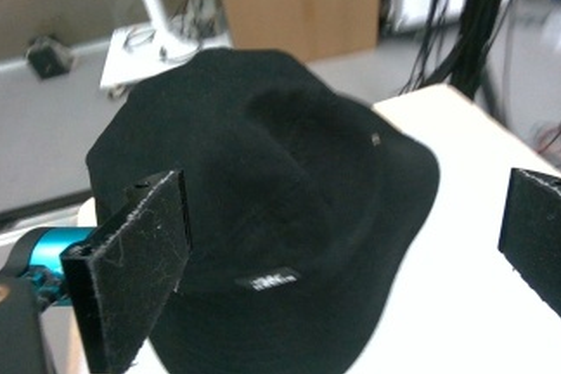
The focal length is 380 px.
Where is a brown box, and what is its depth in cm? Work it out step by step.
Location: (300, 4)
Endpoints: (225, 10), (378, 10)
Apparent span = 378 - 225 = 153 px
Actual span ≈ 74.1 cm
Depth = focal length × actual span / apparent span = 380 × 74.1 / 153 = 184.0 cm
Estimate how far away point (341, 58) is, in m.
1.98
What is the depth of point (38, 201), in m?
1.37
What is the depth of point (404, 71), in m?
1.82
